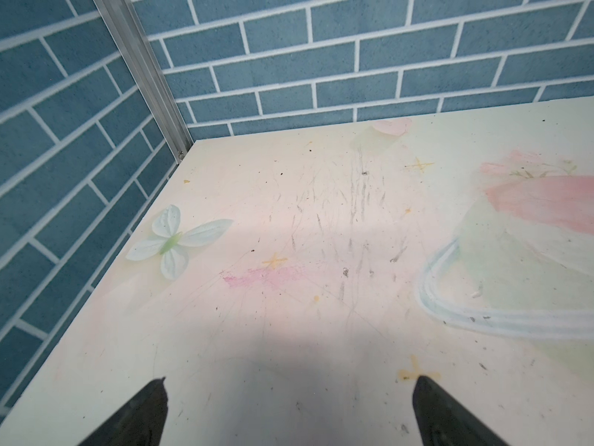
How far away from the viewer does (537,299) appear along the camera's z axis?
0.581 ft

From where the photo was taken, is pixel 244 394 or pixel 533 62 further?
pixel 533 62

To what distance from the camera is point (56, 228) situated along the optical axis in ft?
0.855

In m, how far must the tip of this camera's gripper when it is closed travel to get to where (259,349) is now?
0.097

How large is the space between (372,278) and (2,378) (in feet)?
1.106

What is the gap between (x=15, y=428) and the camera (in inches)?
6.53

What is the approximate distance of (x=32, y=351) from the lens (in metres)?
0.230

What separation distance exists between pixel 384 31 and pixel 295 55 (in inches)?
4.65

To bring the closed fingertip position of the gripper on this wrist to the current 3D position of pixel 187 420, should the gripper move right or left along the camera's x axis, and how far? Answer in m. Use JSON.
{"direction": "left", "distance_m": 0.068}

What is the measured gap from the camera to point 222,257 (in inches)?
9.73

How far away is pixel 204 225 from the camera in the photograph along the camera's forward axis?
11.22 inches

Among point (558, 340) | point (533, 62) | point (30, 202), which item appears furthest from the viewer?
point (533, 62)

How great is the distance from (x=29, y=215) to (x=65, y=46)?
18.6 cm

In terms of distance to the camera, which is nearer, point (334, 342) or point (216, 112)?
point (334, 342)

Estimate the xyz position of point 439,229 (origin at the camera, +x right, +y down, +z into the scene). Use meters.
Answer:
(0.128, 0.007, 0.229)

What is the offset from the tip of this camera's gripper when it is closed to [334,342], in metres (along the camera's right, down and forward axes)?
(0.030, 0.024, 0.084)

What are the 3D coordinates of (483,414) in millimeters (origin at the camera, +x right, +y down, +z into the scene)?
(105, 100, 137)

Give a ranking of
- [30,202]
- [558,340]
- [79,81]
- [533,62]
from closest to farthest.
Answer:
[558,340] < [30,202] < [79,81] < [533,62]

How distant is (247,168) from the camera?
35.0 centimetres

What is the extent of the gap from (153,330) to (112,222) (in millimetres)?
197

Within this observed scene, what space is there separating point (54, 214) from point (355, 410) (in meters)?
0.336

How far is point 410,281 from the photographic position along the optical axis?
19.9cm

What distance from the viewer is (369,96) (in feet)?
1.282

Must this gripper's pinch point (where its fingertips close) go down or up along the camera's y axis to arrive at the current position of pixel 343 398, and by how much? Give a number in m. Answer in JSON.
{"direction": "down", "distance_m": 0.046}

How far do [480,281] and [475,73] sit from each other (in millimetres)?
305

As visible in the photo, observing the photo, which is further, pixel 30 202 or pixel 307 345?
pixel 30 202

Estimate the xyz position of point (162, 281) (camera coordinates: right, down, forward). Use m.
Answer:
(-0.133, 0.054, 0.238)
